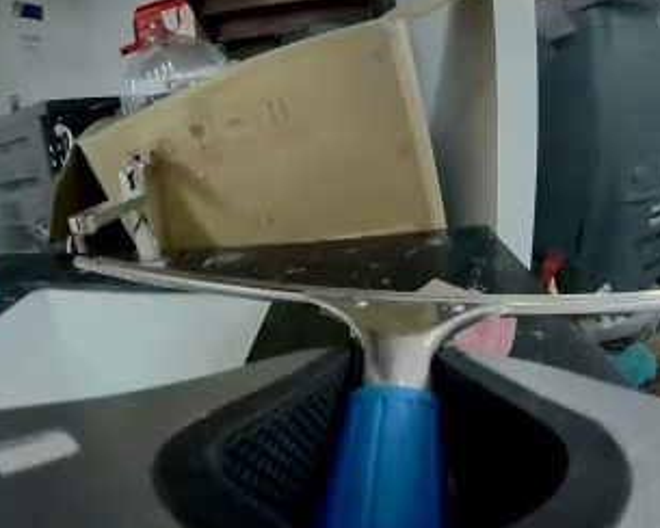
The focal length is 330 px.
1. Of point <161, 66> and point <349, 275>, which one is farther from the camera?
point <161, 66>
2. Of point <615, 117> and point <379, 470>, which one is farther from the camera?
point <615, 117>
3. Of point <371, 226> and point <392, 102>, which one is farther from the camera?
point <371, 226>
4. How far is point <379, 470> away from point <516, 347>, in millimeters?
199
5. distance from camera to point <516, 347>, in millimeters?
230
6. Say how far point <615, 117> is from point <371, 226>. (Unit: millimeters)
658
